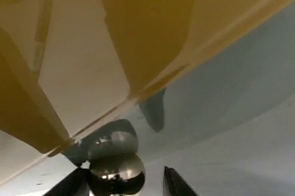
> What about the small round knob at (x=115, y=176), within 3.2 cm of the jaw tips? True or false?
True
